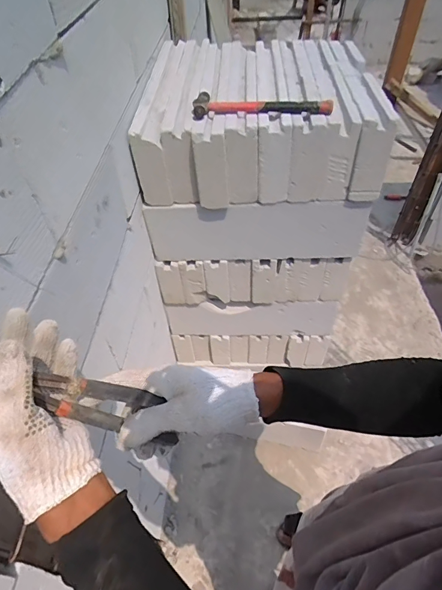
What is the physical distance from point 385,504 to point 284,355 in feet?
3.919

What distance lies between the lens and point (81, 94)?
24.57 inches

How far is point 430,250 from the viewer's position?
2.174 metres

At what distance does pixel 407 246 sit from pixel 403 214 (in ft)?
0.650

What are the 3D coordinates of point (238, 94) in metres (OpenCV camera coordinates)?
(0.043, -0.506, 0.958)

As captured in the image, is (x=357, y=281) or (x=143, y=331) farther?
(x=357, y=281)

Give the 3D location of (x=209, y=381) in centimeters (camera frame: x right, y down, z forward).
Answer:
(-1.1, 8.6, 38.0)

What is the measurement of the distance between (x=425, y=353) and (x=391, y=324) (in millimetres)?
219

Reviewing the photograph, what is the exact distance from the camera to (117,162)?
0.796 m

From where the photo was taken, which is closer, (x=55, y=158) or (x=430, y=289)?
(x=55, y=158)

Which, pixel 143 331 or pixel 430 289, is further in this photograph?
pixel 430 289

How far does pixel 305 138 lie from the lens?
82.7 cm

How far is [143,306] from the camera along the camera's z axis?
1029 mm

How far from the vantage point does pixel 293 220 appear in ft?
3.272

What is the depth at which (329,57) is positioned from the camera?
1.029 meters

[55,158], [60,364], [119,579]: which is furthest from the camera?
[55,158]

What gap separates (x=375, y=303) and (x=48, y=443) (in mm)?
1884

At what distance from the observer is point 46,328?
366mm

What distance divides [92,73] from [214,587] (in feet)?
4.773

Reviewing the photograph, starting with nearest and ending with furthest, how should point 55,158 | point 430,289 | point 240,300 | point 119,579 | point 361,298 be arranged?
1. point 119,579
2. point 55,158
3. point 240,300
4. point 361,298
5. point 430,289

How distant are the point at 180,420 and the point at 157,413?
0.030 meters

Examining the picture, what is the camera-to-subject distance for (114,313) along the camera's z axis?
807 millimetres

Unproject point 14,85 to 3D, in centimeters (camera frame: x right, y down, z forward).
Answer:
(-23.8, -24.2, 43.9)
